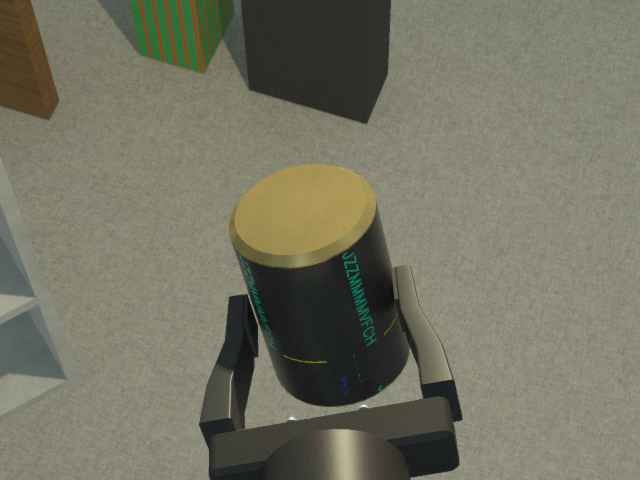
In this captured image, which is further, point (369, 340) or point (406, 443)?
point (369, 340)

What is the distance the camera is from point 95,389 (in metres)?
2.02

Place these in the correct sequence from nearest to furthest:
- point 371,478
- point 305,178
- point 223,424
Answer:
1. point 371,478
2. point 223,424
3. point 305,178

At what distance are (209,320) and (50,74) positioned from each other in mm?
445

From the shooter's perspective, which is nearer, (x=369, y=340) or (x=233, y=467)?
(x=233, y=467)

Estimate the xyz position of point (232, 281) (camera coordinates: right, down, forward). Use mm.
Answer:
(-123, 58, 2100)

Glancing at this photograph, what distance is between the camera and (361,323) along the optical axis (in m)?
0.74

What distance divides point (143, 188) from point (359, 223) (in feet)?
4.89

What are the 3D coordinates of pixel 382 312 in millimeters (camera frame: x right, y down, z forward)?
(31, 36, 751)

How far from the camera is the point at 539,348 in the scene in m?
2.04

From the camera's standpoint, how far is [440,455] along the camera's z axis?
672 mm

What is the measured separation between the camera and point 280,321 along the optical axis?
740 mm

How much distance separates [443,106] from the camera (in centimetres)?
224.5

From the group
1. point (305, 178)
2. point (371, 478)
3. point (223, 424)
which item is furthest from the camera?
point (305, 178)

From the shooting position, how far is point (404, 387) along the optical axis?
2.02 meters

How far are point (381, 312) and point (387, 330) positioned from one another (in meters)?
0.01

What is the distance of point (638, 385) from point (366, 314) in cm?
134.3

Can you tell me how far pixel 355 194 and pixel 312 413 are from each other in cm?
129.2

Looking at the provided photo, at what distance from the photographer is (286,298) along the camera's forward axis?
725 millimetres

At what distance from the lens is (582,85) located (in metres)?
2.26

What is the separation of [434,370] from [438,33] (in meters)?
1.67

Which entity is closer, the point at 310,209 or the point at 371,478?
the point at 371,478

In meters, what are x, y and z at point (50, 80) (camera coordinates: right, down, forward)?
(-0.395, -0.234, 2.198)
